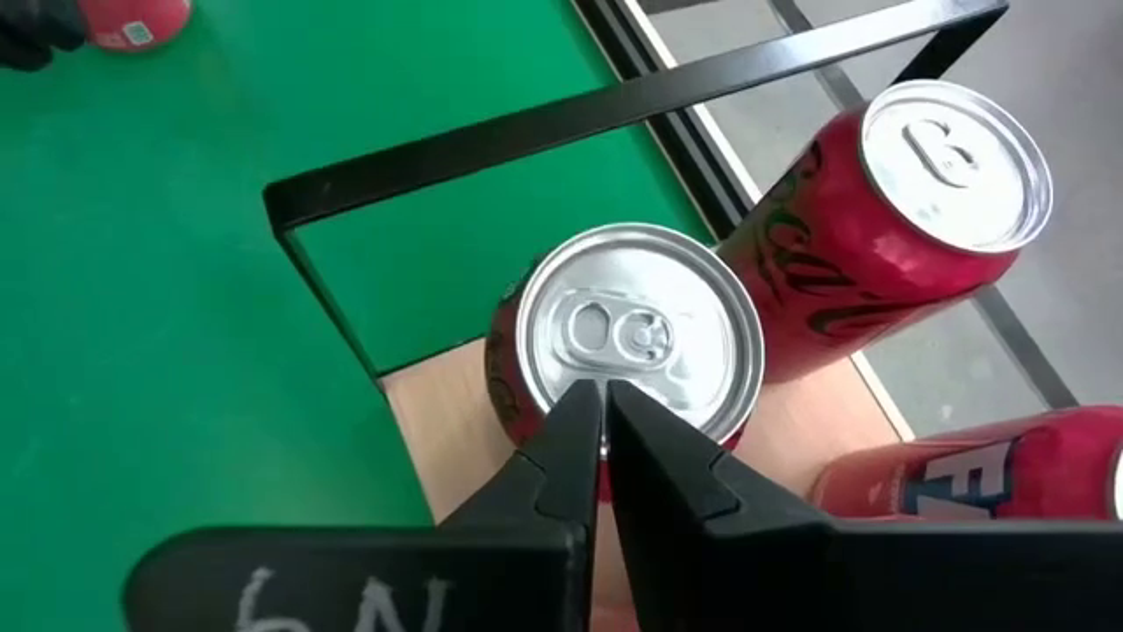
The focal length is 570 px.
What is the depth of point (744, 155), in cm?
141.9
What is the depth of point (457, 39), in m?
0.36
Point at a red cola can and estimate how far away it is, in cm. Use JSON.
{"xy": [899, 216], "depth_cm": 14.5}
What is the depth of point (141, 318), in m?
0.27
